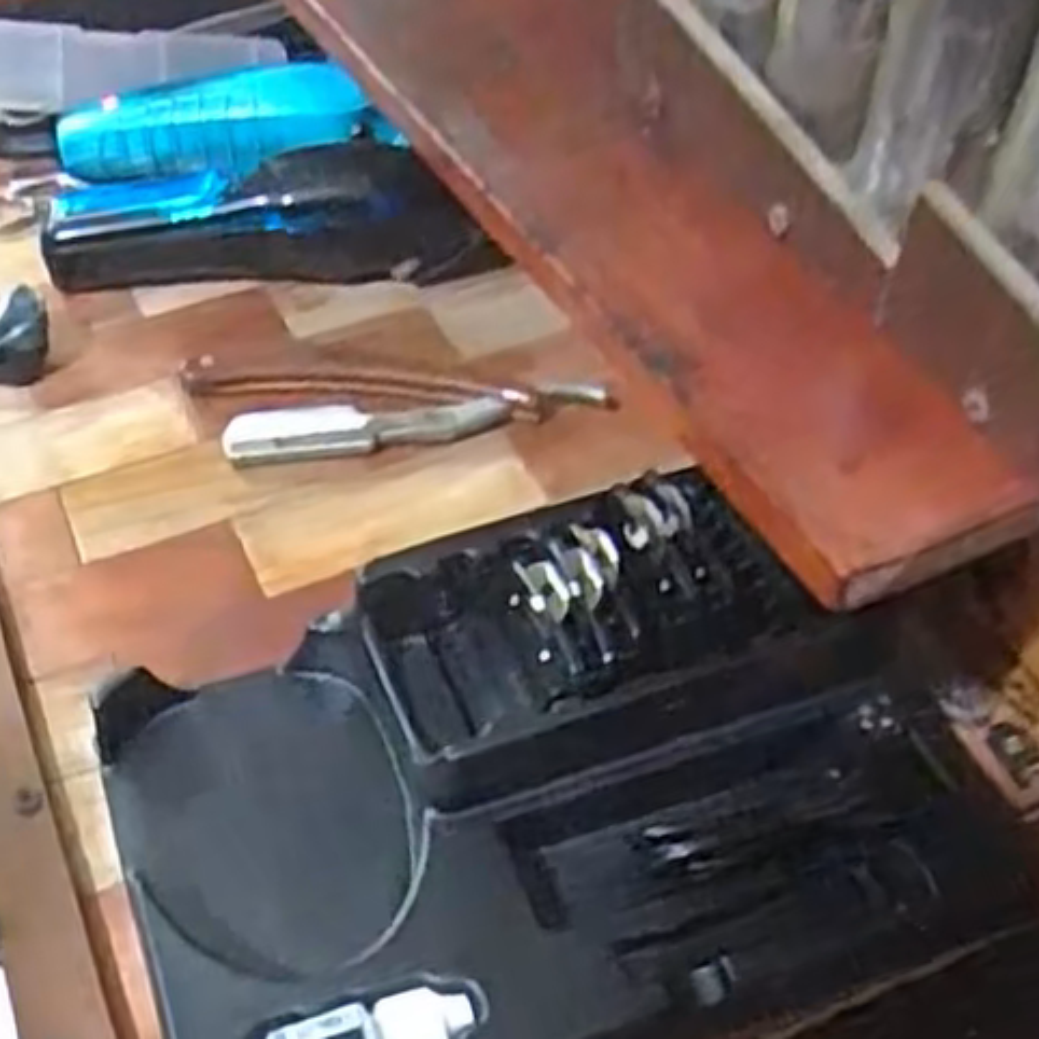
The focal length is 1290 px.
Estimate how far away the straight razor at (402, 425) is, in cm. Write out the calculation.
Edges: (190, 392), (616, 406)
Real size across the view ≈ 15.1 cm
Apparent size = √((616 − 190)² + (406 − 392)²) = 426 px
Distance = focal length × real size / apparent size = 1290 × 15.1 / 426 = 45.7 cm
